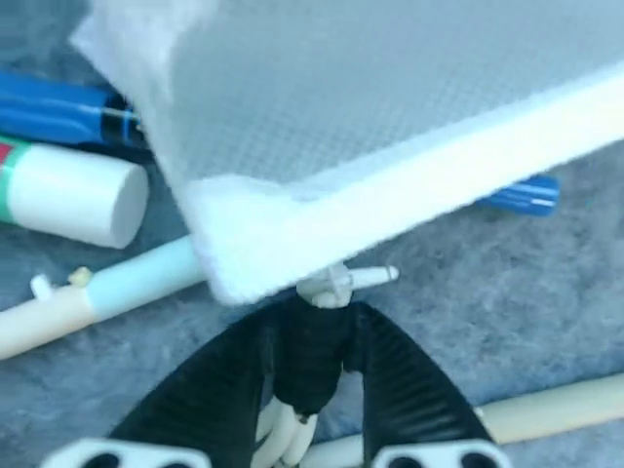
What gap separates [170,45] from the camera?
0.092m

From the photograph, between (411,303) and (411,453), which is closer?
(411,453)

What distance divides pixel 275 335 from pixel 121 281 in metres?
0.038

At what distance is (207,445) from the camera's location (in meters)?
0.079

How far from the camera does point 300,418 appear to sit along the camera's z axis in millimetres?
113

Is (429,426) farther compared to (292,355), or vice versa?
(292,355)

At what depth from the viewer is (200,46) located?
3.61 inches

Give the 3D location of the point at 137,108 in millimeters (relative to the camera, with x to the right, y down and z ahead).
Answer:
(-39, -26, 92)

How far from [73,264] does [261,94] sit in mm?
65

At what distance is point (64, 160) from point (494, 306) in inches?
4.13

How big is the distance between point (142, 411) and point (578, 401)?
0.106 meters

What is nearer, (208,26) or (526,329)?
(208,26)

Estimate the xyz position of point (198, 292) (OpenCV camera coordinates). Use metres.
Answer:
(-0.032, 0.015, 0.113)

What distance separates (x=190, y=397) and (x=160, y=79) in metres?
0.066

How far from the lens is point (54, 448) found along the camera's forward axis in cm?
13.4

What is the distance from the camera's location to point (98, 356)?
4.76 inches

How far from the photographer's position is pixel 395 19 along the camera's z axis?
89 mm

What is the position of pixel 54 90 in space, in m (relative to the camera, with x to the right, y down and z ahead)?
(-0.055, -0.029, 0.090)

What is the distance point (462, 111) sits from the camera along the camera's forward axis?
0.313 feet

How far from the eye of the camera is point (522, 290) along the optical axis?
0.364 feet
